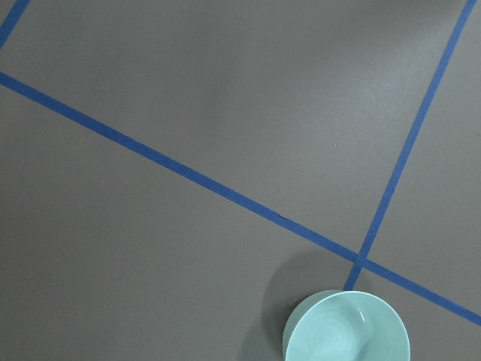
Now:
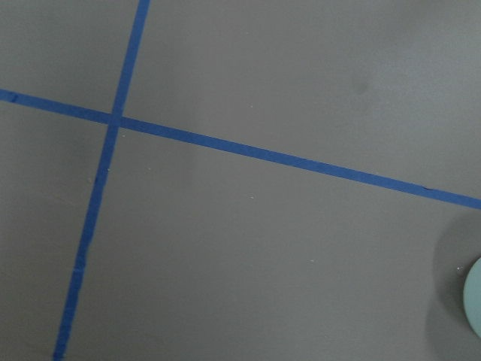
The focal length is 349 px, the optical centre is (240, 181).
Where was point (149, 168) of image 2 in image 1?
[6, 125]
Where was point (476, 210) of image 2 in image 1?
[322, 249]
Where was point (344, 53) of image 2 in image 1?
[238, 66]
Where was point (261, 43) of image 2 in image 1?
[156, 33]
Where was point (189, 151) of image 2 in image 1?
[52, 119]
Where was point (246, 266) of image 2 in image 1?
[79, 246]
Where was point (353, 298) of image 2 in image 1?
[179, 303]
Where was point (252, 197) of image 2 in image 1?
[104, 181]
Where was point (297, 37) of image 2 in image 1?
[195, 38]
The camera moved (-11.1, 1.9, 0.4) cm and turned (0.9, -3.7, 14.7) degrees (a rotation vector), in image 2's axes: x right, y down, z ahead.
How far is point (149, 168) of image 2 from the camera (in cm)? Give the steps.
In image 1: (6, 125)
Lens distortion: small
Without the rotation = (6, 125) rotated by (-0.9, 3.7, -14.7) degrees = (32, 189)
Shift in x = 32 - 149 = -117 px
Pixels from centre = 32 - 240 = -208 px
Depth = (focal length * move right - pixels from centre * move ahead) / shift = (349 * (-11.1) - (-208) * 0.4) / (-117) = (-3873.9 - (-83.2)) / (-117) = -3790.7 / (-117) = 32.4 cm
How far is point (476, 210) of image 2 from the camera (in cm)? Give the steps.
In image 1: (322, 249)
Lens distortion: small
Without the rotation = (322, 249) rotated by (-0.9, 3.7, -14.7) degrees = (362, 230)
Shift in x = 362 - 476 = -114 px
Pixels from centre = 362 - 240 = 122 px
Depth = (focal length * move right - pixels from centre * move ahead) / shift = (349 * (-11.1) - 122 * 0.4) / (-114) = (-3873.9 - 48.8) / (-114) = -3922.7 / (-114) = 34.4 cm
